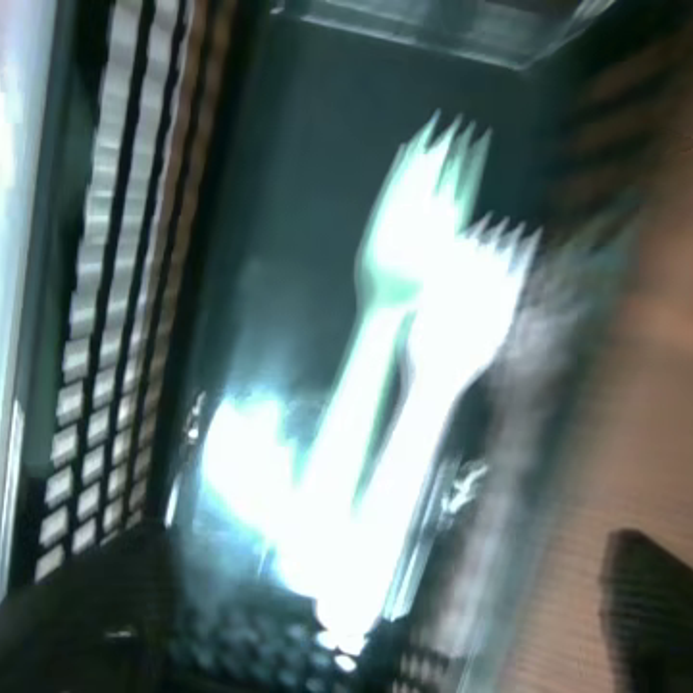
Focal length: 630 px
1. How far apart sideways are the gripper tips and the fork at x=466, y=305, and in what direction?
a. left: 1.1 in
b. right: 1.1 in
b.
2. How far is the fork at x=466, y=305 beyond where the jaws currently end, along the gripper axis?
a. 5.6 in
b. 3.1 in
a.
